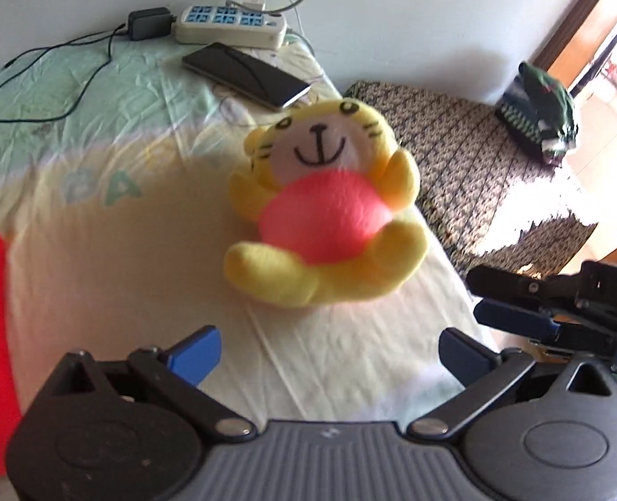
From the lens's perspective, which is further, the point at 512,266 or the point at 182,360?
the point at 512,266

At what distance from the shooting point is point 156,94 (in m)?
0.321

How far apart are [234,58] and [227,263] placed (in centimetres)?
32.0

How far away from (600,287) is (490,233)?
1.582 feet

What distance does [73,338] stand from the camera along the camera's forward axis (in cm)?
18.5

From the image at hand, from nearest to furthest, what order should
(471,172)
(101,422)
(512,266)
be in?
(101,422) < (471,172) < (512,266)

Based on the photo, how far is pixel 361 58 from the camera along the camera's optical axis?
656mm

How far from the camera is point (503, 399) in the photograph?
0.227 feet

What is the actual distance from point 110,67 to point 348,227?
38.5cm

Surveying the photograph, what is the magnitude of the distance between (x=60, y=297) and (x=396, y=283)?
0.784 feet

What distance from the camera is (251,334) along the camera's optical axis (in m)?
0.223

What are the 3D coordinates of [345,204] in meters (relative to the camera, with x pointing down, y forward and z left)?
(-0.029, 0.209, -0.023)

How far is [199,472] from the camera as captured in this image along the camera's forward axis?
0.047m

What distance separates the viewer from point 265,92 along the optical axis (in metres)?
0.350

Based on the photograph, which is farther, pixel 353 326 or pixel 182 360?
pixel 353 326

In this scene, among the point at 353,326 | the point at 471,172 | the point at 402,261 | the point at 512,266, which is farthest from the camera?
the point at 512,266

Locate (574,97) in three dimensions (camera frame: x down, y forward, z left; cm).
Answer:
(-63.6, 94.0, -107.9)

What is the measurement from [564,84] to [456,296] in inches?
48.46

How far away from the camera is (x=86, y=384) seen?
0.075 m

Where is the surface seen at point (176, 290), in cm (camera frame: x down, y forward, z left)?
(2.8, 22.5, 9.4)

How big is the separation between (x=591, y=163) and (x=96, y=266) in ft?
7.303

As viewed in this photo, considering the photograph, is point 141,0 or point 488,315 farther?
point 141,0

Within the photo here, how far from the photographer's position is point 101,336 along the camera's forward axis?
0.631ft
